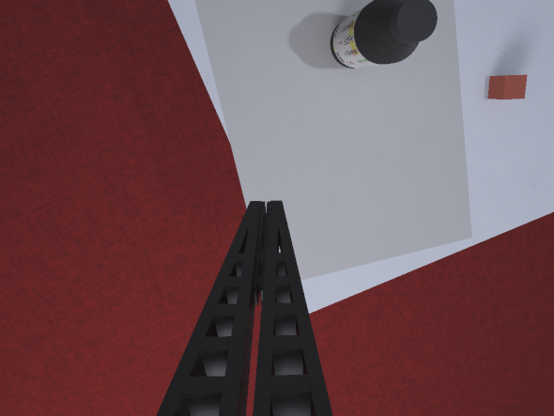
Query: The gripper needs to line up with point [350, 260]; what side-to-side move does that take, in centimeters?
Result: right by 8.7 cm
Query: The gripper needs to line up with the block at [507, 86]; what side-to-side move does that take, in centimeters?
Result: right by 25.9 cm
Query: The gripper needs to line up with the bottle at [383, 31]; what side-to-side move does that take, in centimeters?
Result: right by 8.1 cm
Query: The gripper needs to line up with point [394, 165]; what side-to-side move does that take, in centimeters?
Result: right by 13.9 cm
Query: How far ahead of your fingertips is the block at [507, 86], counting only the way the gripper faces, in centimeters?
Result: 28.5 cm
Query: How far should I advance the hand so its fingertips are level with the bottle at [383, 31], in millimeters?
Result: 182 mm
